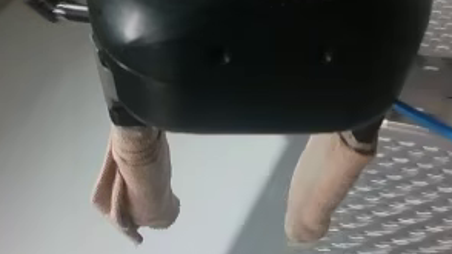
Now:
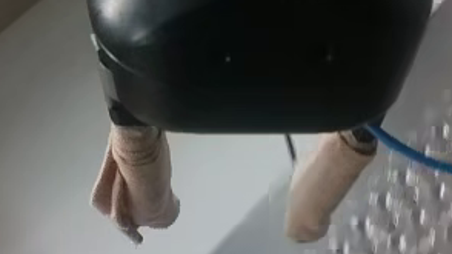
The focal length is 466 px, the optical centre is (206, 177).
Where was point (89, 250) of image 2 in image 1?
out of view
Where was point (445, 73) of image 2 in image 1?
out of view
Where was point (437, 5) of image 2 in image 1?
out of view
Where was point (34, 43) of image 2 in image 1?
out of view
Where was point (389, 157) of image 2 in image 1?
out of view
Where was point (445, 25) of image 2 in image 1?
out of view
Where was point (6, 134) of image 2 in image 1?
out of view
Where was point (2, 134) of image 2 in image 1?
out of view
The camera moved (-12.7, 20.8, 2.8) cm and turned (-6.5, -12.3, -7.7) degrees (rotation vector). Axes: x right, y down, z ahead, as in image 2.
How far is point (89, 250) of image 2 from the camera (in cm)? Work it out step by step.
In image 1: out of view, so can't triangulate
Estimated depth ~ 120.8 cm
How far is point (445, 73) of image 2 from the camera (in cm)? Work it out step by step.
In image 1: out of view, so can't triangulate
Estimated depth ~ 30.4 cm
